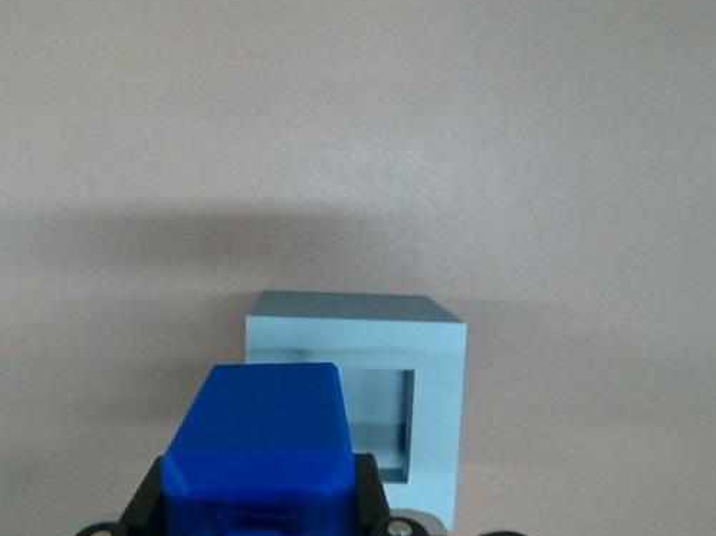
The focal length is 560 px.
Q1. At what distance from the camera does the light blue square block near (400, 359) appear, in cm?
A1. 22.8 centimeters

